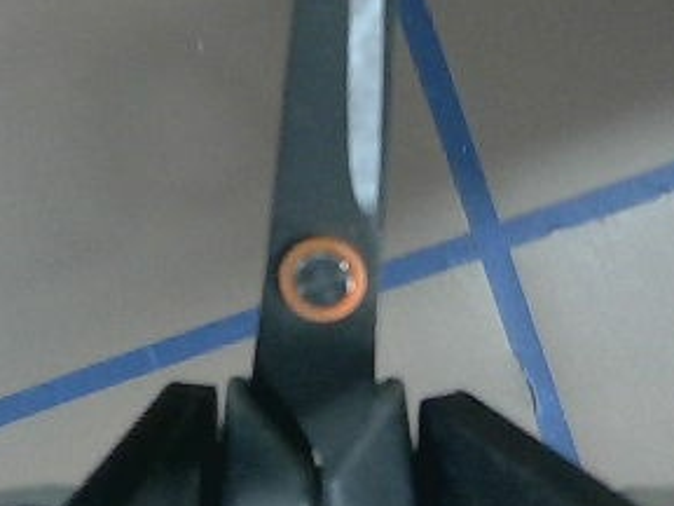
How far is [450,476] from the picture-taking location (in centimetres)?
13.9

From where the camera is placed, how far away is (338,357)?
139 mm

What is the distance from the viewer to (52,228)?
35.2 centimetres

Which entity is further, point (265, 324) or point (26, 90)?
point (26, 90)

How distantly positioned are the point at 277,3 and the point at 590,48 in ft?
0.326

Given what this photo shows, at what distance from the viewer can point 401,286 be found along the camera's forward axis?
36.7cm

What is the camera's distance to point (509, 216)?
362 millimetres

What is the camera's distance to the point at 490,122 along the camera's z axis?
35.2cm

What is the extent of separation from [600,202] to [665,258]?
1.17 inches

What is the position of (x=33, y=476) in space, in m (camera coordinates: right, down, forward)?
(-0.105, 0.077, 0.378)

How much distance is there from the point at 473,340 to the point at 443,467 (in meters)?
0.237

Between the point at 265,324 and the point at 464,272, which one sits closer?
the point at 265,324

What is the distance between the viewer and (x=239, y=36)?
337 mm

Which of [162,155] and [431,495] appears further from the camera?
[162,155]

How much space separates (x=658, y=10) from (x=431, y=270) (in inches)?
4.27

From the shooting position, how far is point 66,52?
0.334 m

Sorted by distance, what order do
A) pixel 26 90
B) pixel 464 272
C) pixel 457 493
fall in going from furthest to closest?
pixel 464 272 > pixel 26 90 > pixel 457 493

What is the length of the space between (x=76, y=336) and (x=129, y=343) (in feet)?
0.059

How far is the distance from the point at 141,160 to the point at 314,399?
0.220m

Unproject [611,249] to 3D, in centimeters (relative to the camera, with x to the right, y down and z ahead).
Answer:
(8.9, -0.2, 36.9)

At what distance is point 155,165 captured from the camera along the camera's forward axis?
0.348m

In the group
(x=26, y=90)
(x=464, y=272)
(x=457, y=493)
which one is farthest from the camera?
(x=464, y=272)

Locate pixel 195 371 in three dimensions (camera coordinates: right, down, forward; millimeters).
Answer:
(-48, 40, 371)
